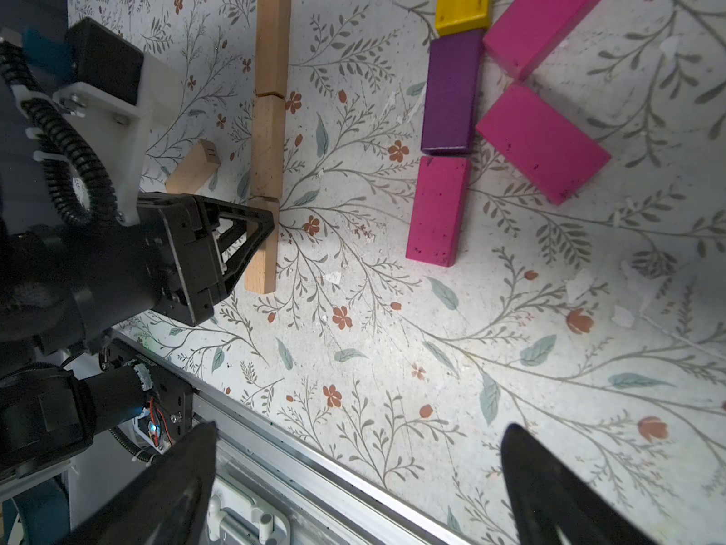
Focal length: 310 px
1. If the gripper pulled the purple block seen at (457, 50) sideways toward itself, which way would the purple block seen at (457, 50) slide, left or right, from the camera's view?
Left.
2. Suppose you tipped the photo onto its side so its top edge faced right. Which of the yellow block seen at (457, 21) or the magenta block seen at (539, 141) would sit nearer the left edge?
The magenta block.
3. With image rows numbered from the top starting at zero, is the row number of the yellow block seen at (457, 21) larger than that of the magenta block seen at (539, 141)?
No.
